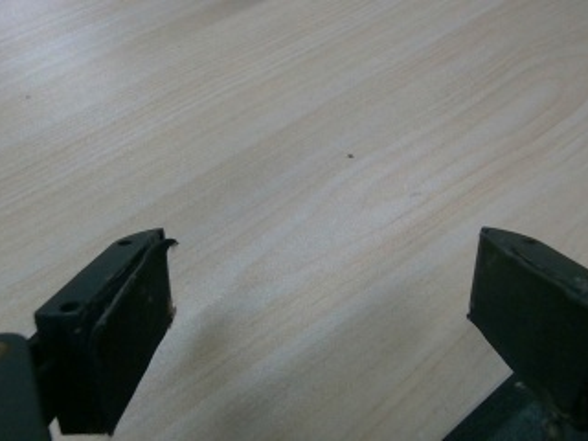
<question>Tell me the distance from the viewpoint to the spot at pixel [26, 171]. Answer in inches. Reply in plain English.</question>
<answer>The spot at pixel [26, 171] appears at a camera distance of 5.6 in.</answer>
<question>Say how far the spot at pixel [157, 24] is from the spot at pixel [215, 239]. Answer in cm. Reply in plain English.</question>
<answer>A straight line from the spot at pixel [157, 24] to the spot at pixel [215, 239] would be 11.4 cm long.</answer>
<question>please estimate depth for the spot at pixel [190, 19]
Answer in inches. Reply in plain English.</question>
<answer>The distance from the camera to the spot at pixel [190, 19] is 7.2 in.</answer>
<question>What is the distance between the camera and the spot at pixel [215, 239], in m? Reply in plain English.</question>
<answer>Measured from the camera, the spot at pixel [215, 239] is 0.131 m away.</answer>
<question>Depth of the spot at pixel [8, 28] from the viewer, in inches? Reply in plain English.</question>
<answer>The range from the camera to the spot at pixel [8, 28] is 7.0 in.</answer>
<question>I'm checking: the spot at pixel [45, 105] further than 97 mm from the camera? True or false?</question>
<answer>True.</answer>
